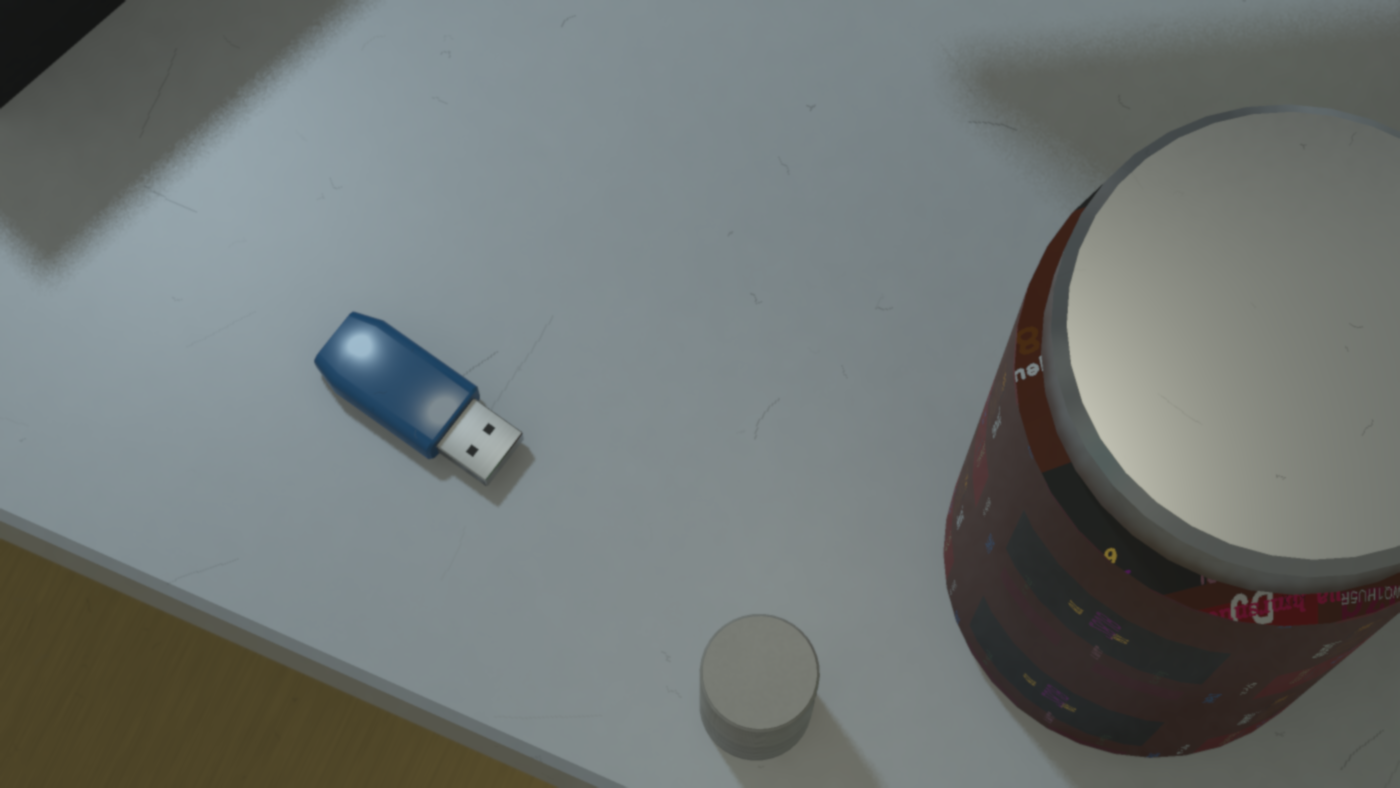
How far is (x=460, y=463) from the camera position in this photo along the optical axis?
51.2 centimetres

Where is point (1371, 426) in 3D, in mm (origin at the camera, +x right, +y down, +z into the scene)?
(93, 4, 372)

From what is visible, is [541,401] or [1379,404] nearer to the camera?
[1379,404]

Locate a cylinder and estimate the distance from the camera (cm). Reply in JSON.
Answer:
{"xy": [758, 686], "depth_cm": 47.3}

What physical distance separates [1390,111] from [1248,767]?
13.7 cm

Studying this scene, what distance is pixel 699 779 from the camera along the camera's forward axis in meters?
0.501

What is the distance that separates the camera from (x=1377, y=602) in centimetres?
38.4

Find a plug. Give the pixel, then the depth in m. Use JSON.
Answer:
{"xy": [416, 396], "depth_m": 0.513}

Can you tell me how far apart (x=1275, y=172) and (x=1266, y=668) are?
8.1 cm

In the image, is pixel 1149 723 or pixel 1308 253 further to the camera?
pixel 1149 723

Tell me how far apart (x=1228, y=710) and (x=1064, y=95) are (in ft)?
0.478

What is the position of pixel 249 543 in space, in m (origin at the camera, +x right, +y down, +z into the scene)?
(-0.086, 0.029, 0.514)

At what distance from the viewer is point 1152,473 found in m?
0.370

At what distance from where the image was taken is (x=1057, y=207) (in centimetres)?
53.4

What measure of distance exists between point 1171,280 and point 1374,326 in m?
0.029

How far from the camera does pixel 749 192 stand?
53.5 cm

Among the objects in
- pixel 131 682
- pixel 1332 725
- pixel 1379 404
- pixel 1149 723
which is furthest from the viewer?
pixel 131 682

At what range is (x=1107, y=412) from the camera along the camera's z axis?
1.221 feet

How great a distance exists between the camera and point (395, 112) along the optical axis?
54.0cm
